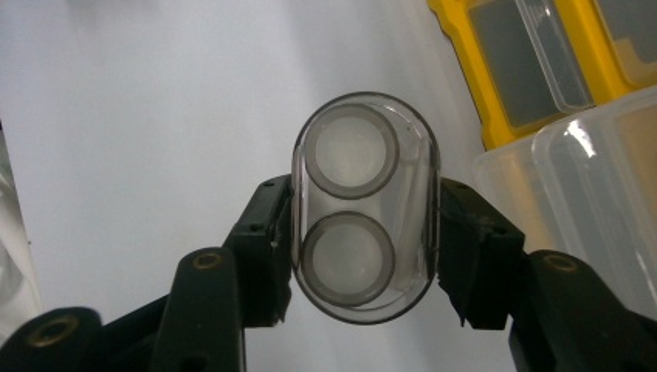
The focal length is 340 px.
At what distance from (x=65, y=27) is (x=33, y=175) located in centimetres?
12.6

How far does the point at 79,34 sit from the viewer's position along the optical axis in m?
0.279

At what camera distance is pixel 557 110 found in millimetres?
198

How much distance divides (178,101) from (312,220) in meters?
0.241

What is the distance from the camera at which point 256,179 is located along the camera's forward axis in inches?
10.74

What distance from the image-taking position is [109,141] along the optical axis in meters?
0.272

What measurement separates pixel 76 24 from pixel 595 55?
36.8 centimetres

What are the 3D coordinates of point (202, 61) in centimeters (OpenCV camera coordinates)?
(-10.5, -10.4, 28.0)

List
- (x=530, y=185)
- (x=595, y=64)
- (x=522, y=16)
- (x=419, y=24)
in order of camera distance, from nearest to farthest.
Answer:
(x=595, y=64) → (x=522, y=16) → (x=530, y=185) → (x=419, y=24)

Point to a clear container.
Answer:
[364,205]

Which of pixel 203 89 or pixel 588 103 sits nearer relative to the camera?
pixel 588 103

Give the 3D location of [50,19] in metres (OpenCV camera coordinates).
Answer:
(-0.231, -0.139, 0.279)

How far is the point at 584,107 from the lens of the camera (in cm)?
17.6

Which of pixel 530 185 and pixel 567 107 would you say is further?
pixel 530 185

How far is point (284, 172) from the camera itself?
274 millimetres

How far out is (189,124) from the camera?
275mm

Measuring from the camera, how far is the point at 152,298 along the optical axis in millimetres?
262

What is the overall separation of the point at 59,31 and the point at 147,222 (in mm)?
177
